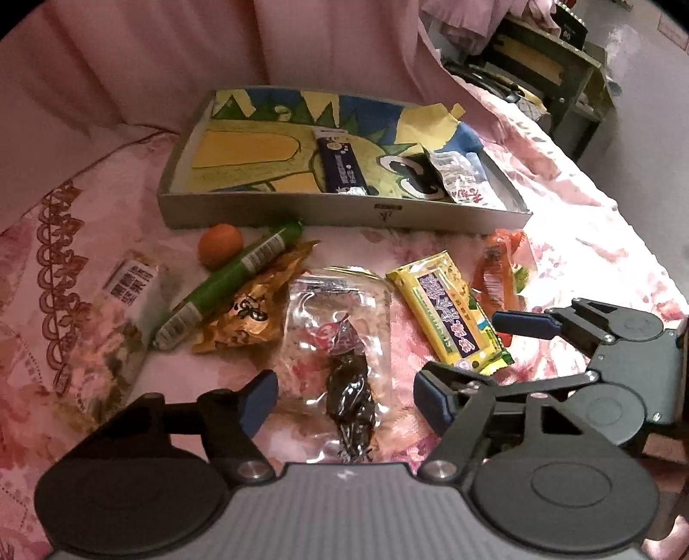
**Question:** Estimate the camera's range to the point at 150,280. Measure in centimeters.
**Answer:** Approximately 16.7 cm

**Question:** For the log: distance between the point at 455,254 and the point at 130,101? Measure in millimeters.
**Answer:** Approximately 429 mm

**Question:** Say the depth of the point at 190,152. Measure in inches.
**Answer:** Approximately 10.8 in

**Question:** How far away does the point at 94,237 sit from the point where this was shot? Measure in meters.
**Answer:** Approximately 0.200 m

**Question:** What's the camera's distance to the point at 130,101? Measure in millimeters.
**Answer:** Approximately 276 mm

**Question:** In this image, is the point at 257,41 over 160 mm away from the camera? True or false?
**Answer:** True

